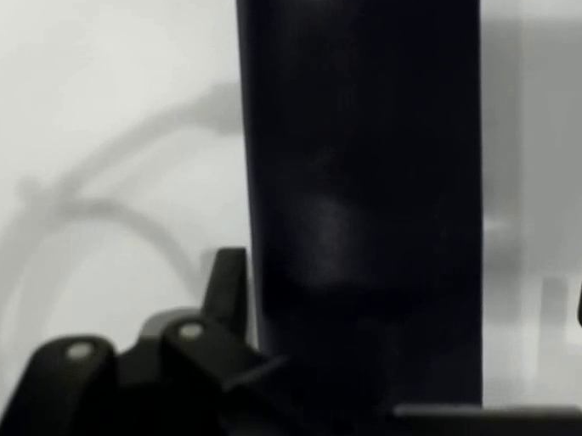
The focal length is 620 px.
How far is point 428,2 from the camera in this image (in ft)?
0.440

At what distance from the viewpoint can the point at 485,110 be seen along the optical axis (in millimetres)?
178

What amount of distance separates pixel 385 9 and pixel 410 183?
38 mm

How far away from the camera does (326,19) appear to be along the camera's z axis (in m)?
0.132

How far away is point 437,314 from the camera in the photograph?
0.490ft

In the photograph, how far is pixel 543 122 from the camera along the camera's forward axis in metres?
0.178

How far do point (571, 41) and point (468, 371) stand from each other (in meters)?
0.096

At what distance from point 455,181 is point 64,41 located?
11.4 cm

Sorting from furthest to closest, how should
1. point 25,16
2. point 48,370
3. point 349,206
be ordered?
point 25,16 → point 349,206 → point 48,370

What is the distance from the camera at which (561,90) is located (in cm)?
17.6

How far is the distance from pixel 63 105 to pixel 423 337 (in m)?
0.118

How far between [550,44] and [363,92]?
0.239 feet

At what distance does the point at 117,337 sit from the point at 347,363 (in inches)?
3.15

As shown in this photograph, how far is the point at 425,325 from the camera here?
14.8 cm

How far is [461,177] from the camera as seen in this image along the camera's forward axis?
147 millimetres

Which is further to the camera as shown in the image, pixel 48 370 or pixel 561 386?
pixel 561 386

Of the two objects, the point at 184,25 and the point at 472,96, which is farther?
the point at 184,25

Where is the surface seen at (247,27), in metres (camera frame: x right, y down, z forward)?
(-0.010, -0.044, 0.143)

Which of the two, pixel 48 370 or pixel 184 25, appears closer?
pixel 48 370

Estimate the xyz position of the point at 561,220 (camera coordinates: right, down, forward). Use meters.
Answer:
(0.080, 0.001, 0.184)

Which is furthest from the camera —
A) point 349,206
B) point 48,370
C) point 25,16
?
point 25,16

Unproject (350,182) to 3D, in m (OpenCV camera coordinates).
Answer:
(0.013, -0.008, 0.139)

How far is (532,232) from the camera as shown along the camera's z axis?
18.4cm
